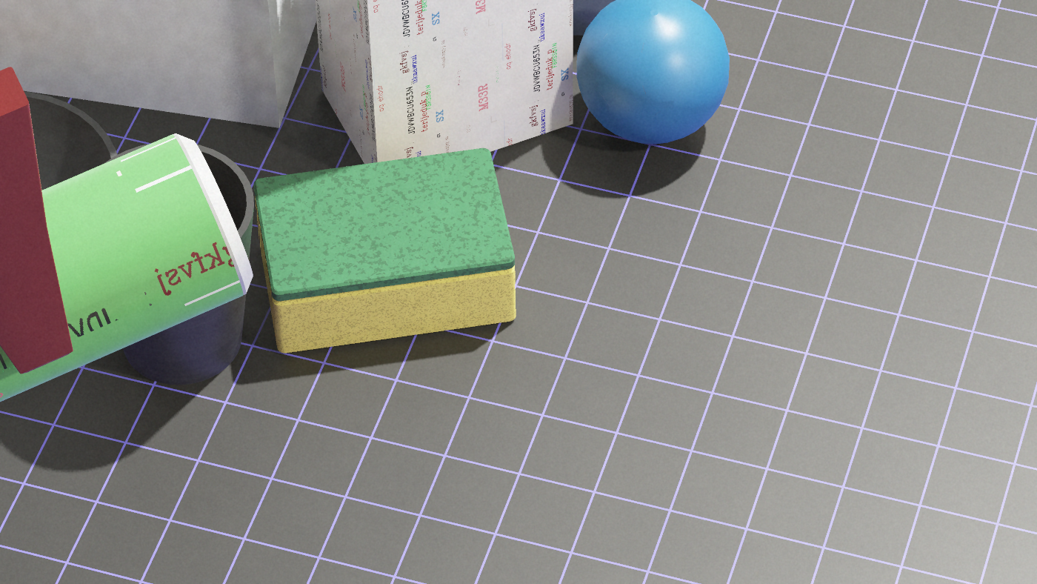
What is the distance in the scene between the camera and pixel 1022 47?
1622 mm

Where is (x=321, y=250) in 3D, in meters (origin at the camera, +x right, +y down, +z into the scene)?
(-0.082, -0.017, 1.493)

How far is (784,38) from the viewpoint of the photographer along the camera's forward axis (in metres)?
1.627

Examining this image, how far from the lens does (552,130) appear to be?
1.590m

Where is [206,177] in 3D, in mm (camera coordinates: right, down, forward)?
(-93, -34, 1060)

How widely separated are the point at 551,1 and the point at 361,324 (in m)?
0.162

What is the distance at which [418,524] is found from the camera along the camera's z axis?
4.758ft

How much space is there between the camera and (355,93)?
155.3 cm

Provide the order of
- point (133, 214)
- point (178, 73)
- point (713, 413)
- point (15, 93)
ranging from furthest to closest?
1. point (178, 73)
2. point (713, 413)
3. point (133, 214)
4. point (15, 93)

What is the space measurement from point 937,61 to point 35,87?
406mm

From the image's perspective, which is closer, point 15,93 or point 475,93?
point 15,93

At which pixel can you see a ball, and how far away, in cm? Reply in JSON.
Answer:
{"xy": [652, 69], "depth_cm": 153.6}

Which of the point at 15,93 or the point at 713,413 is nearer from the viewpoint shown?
the point at 15,93

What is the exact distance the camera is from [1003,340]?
1510mm

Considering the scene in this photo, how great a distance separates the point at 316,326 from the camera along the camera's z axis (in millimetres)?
1498

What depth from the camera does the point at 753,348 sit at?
4.948 feet

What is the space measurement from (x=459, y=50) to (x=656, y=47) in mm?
85

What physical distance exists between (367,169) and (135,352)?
12.7 centimetres
